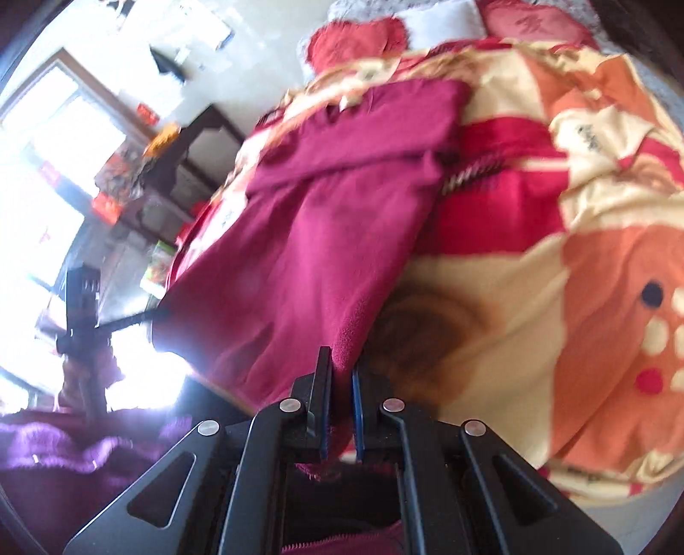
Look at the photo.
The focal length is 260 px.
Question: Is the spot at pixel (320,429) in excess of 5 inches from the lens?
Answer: No.

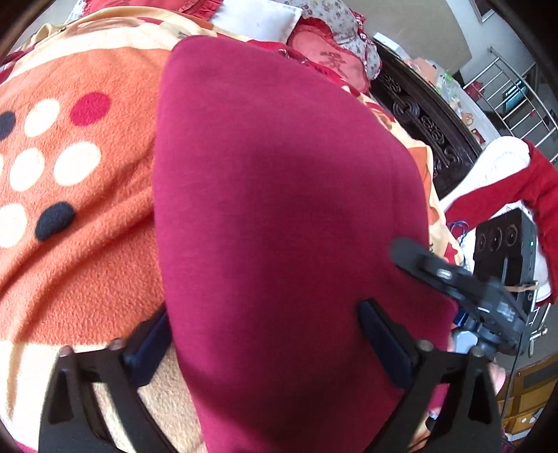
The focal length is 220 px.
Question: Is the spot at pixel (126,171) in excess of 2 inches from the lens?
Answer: Yes.

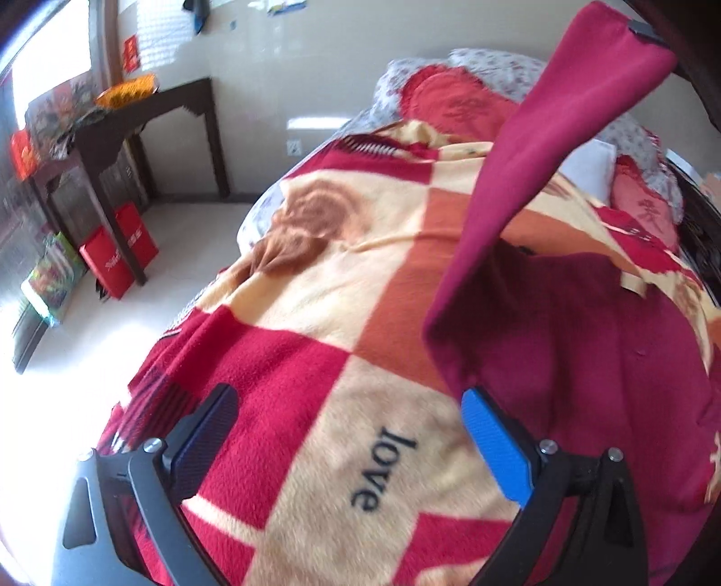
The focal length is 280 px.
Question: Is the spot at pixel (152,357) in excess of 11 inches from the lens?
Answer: No.

